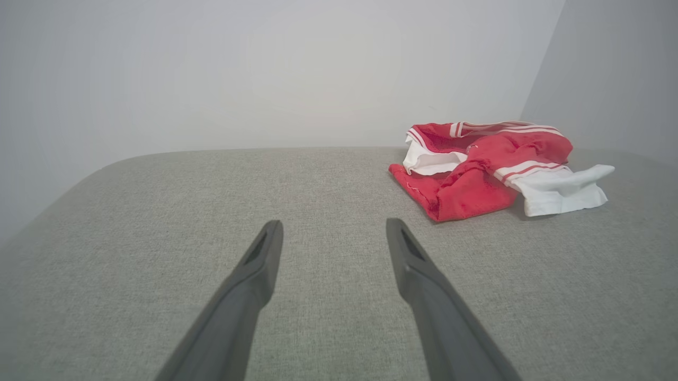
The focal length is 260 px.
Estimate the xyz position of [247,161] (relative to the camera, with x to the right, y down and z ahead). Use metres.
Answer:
(-0.142, -0.062, 0.400)

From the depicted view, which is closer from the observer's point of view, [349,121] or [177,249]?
[177,249]

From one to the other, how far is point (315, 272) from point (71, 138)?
72.4cm

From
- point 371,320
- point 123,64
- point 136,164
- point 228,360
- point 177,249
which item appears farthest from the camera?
point 123,64

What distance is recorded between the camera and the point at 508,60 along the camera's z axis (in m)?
0.609

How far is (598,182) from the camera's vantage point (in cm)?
35.5

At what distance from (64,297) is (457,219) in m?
0.365

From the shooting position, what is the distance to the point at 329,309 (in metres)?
0.197

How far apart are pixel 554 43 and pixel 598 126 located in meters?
0.332

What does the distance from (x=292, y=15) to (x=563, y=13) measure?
61.9 cm

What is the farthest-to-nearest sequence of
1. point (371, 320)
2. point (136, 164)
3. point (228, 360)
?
point (136, 164), point (371, 320), point (228, 360)

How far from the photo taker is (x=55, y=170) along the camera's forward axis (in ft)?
1.988

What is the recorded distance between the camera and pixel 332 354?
17.3 centimetres

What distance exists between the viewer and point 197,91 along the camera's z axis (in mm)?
561

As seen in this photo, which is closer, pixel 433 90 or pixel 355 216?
pixel 355 216

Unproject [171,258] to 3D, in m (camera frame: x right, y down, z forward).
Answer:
(-0.152, 0.052, 0.232)

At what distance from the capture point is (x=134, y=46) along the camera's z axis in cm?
50.1

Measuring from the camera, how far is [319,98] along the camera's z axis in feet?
1.979

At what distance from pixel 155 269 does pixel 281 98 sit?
0.474 meters

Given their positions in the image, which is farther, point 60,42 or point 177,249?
point 60,42

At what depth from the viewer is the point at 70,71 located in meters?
0.499

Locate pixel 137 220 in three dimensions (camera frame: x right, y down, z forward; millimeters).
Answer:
(-220, 21, 278)

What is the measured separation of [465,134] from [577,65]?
0.541 metres
